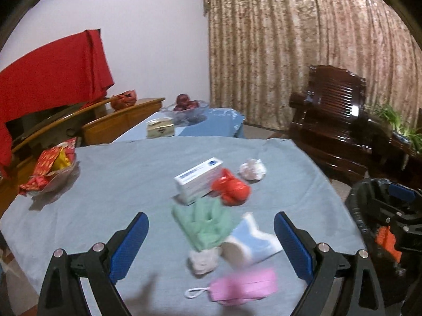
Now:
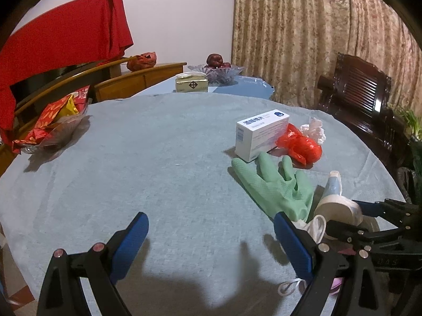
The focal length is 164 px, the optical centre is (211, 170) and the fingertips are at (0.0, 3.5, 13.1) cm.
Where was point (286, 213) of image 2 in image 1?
[200, 245]
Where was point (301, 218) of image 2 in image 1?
[208, 248]
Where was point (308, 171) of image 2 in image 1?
[237, 207]
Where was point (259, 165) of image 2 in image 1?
[194, 207]
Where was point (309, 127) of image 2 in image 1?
[247, 165]
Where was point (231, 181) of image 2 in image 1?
[172, 221]
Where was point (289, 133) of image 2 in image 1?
[221, 177]
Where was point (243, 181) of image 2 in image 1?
[179, 221]
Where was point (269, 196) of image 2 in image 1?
[192, 233]
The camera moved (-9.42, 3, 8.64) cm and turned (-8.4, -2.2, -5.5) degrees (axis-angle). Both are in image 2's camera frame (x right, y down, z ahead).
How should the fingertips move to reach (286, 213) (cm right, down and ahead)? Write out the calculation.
In image 1: (200, 245)
Lens distortion: too large to triangulate
Depth by eye ≈ 15.3 cm
Right of the camera ≈ 7.8 cm
Down from the camera ≈ 4.5 cm
From the fingertips = (right, down, depth) - fingertips = (7.8, 4.5, 15.3) - (0.0, 3.5, 13.1) = (7.8, 1.0, 2.2) cm
Would the fingertips close on that exact spot? no
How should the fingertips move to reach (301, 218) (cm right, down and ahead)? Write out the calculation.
In image 1: (208, 248)
Lens distortion: too large to triangulate
Depth by eye ≈ 14.0 cm
Right of the camera ≈ 8.9 cm
Down from the camera ≈ 4.7 cm
From the fingertips = (right, down, depth) - fingertips = (8.9, 4.7, 14.0) - (0.0, 3.5, 13.1) = (8.9, 1.2, 0.9) cm
Would the fingertips close on that exact spot? no
